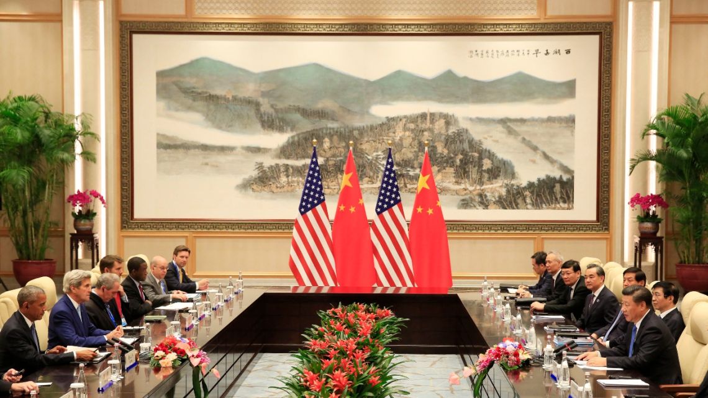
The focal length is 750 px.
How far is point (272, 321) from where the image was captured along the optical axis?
7.59 m

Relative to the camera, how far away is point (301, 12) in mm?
11086

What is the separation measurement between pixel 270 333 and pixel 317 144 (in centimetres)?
398

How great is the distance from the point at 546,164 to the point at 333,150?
10.4 feet

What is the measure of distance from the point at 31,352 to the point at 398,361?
12.2 feet

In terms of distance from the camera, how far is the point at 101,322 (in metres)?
5.62

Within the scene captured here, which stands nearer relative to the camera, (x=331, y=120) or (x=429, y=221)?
(x=429, y=221)

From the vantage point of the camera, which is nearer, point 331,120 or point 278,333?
point 278,333

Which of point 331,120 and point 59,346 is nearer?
point 59,346

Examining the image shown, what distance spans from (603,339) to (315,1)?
23.6 feet

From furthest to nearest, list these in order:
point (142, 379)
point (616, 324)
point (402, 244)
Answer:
point (402, 244), point (616, 324), point (142, 379)

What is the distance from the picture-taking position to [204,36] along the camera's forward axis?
1108 centimetres

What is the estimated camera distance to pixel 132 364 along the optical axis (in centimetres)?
432

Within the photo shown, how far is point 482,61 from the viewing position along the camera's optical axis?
435 inches

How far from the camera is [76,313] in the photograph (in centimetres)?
501

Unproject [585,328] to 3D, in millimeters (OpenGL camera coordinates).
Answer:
(1957, -1098, -6355)

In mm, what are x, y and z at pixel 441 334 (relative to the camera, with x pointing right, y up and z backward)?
(874, -1356, -7527)

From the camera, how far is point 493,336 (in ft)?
17.7

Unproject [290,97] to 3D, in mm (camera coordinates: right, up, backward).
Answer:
(-934, 1500, -11133)

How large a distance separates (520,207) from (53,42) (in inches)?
284

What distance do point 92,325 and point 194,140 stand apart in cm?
609

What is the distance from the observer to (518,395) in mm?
3748

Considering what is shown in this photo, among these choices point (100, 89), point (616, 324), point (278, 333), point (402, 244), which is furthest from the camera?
point (100, 89)
